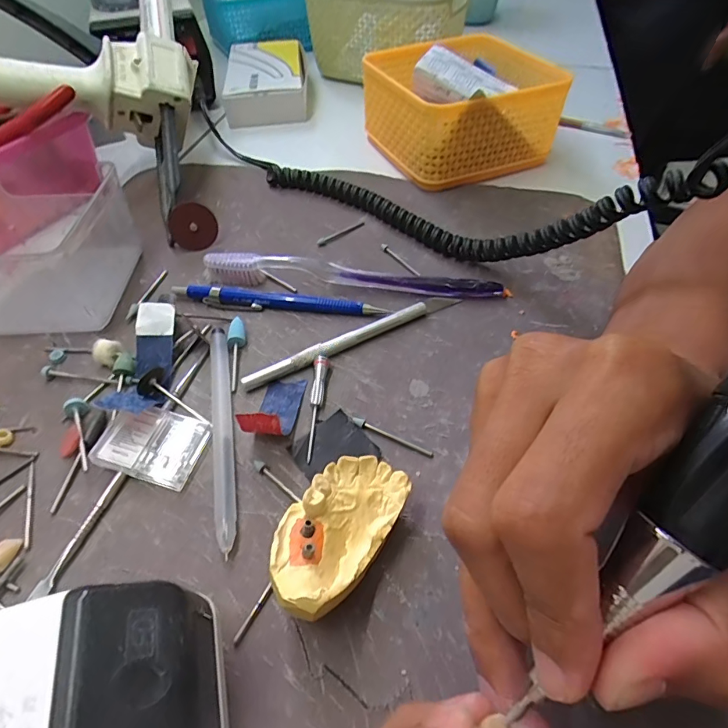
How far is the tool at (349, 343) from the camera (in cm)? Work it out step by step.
Edges: (241, 386), (448, 298)
Real span across the view ≈ 12.8 cm
Span in the image = √((448 − 241)² + (386 − 298)²) = 225 px
Focal length ≈ 450 px
Distance from the camera = focal length × real span ÷ span in the image = 450 × 12.8 ÷ 225 = 25.6 cm
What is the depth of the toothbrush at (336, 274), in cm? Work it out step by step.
Edges: (203, 267), (503, 286)
Real span across the view ≈ 19.0 cm
Span in the image = √((503 − 203)² + (286 − 267)²) = 301 px
Distance from the camera = focal length × real span ÷ span in the image = 450 × 19.0 ÷ 301 = 28.4 cm
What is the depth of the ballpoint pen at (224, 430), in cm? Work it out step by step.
Edges: (220, 329), (227, 558)
Real span across the view ≈ 11.4 cm
Span in the image = √((227 − 220)² + (558 − 329)²) = 229 px
Distance from the camera = focal length × real span ÷ span in the image = 450 × 11.4 ÷ 229 = 22.4 cm
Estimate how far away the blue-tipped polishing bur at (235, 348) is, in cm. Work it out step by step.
Edges: (236, 316), (236, 391)
Real span across the view ≈ 4.2 cm
Span in the image = 391 − 316 = 75 px
Distance from the camera = focal length × real span ÷ span in the image = 450 × 4.2 ÷ 75 = 25.2 cm
